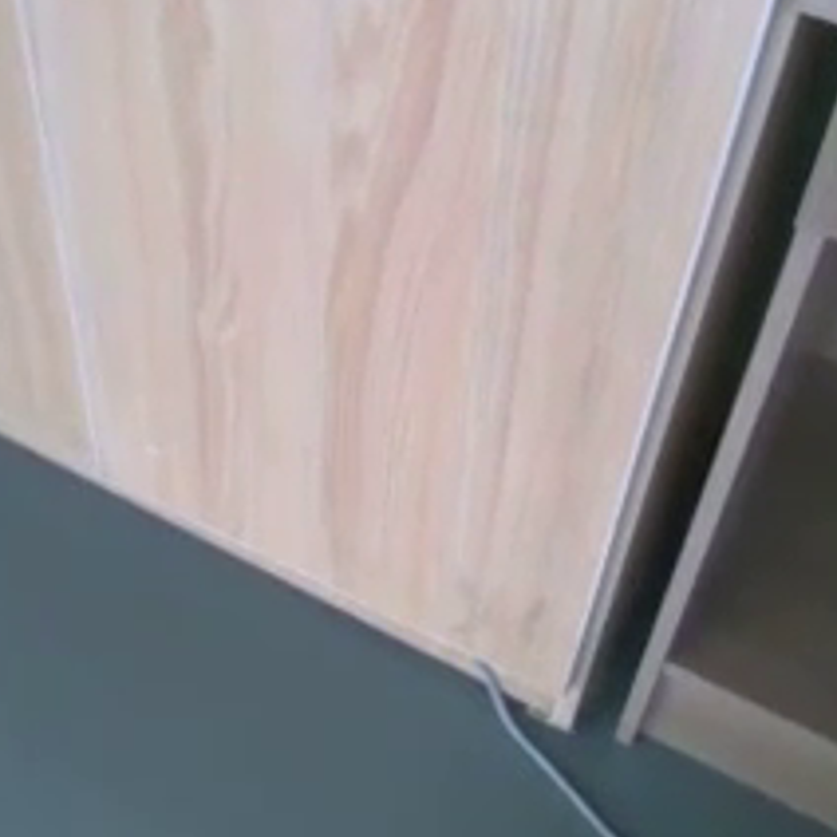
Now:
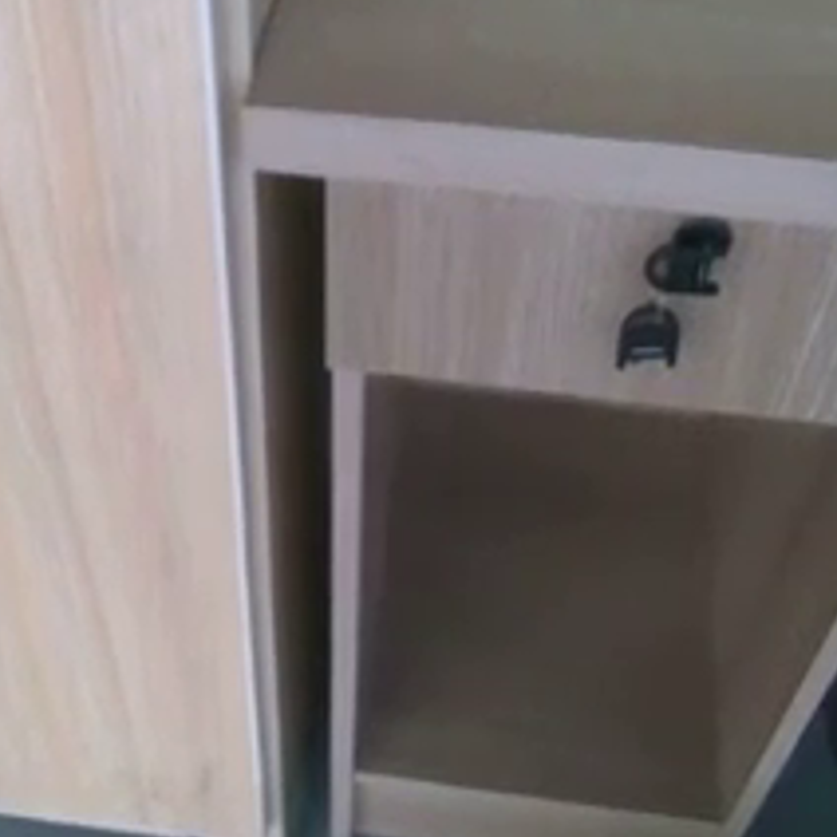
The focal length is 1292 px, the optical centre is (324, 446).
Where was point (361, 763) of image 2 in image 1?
[674, 655]
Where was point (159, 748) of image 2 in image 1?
[506, 568]
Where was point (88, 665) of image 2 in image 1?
[477, 464]
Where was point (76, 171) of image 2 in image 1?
out of view
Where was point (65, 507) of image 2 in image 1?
[517, 301]
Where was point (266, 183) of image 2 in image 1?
[805, 28]
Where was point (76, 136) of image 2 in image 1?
out of view
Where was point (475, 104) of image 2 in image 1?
out of view
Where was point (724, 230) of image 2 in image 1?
out of view
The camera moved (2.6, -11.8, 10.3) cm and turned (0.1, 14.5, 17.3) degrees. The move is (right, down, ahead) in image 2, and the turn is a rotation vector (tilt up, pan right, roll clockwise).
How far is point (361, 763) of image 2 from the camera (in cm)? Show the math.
Same point in image 1: (674, 655)
Lens distortion: small
Without the rotation = (674, 655) rotated by (-0.1, -14.5, -17.3) degrees = (388, 588)
Disparity in y = 588 - 763 = -175 px
Pixels from centre = 588 - 446 = 142 px
Depth = (focal length · move down - pixels from centre · move ahead) / disparity = (1292 · (-11.8) - 142 · 10.3) / (-175) = (-15245.6 - 1462.6) / (-175) = -16708.2 / (-175) = 95.5 cm
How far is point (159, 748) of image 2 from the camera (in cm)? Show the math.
Same point in image 1: (506, 568)
Lens distortion: small
Without the rotation = (506, 568) rotated by (-0.1, -14.5, -17.3) degrees = (210, 559)
Disparity in y = 559 - 748 = -189 px
Pixels from centre = 559 - 446 = 113 px
Depth = (focal length · move down - pixels from centre · move ahead) / disparity = (1292 · (-11.8) - 113 · 10.3) / (-189) = (-15245.6 - 1163.9) / (-189) = -16409.5 / (-189) = 86.8 cm
